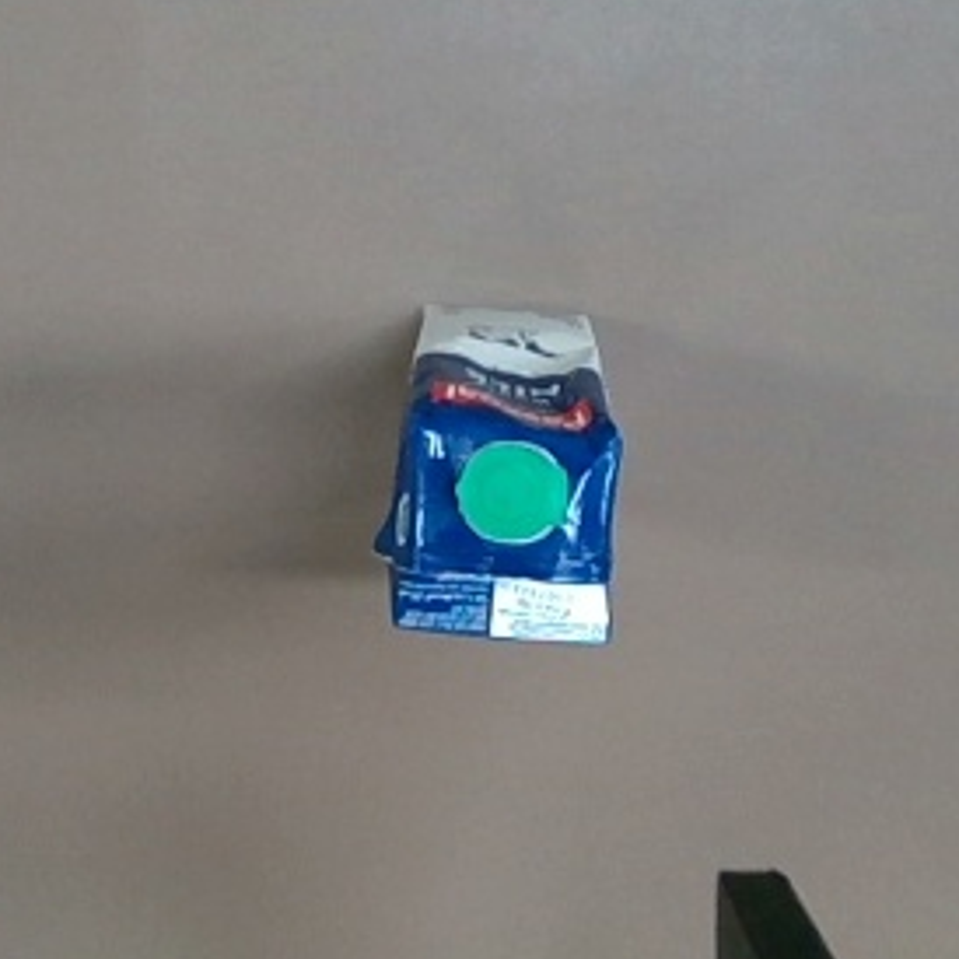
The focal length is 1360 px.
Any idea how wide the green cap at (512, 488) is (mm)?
35 millimetres

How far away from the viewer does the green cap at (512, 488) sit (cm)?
42.7 centimetres

